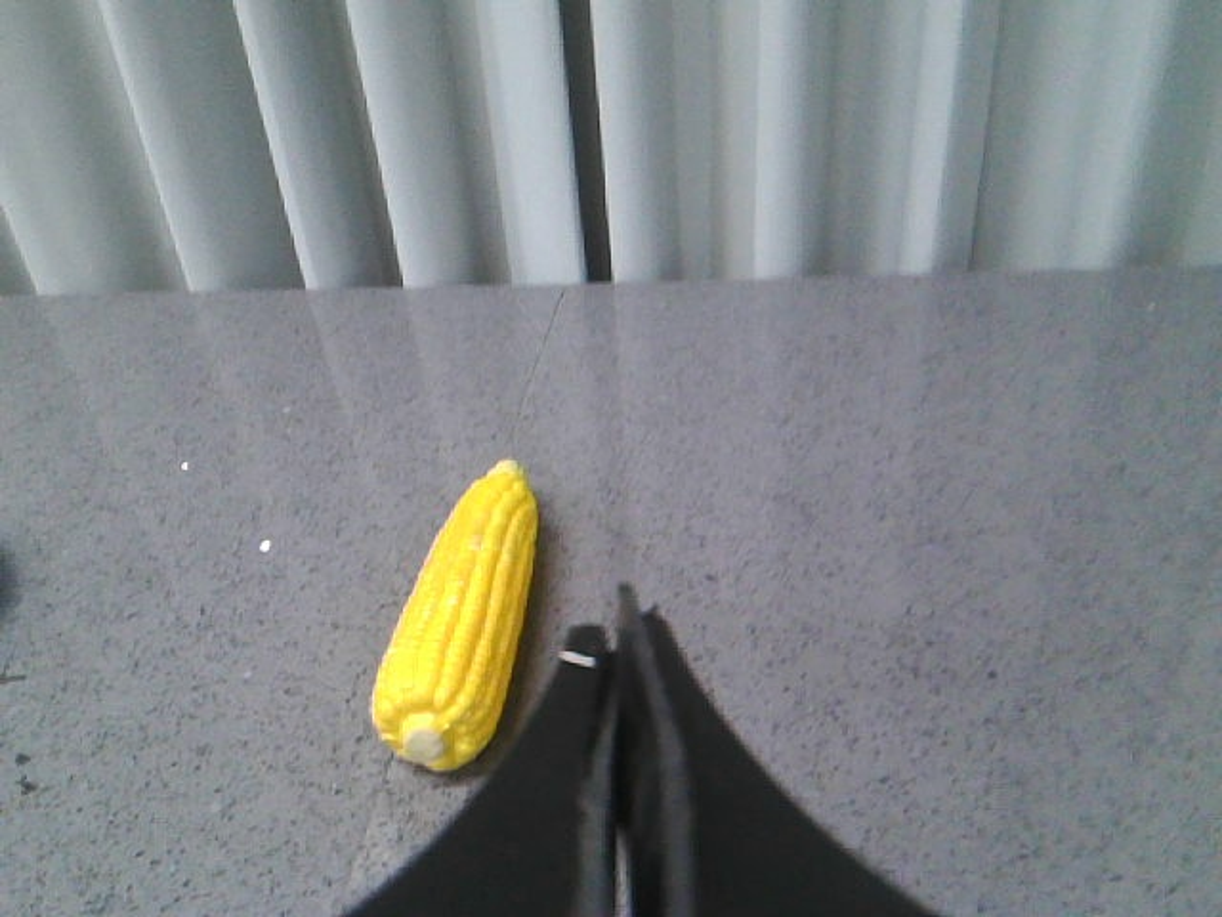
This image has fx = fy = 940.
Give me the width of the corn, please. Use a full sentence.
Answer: The physical width of the corn comes out to 0.049 m.
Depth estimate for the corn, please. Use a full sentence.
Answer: The camera sees the corn at a depth of 0.366 m.
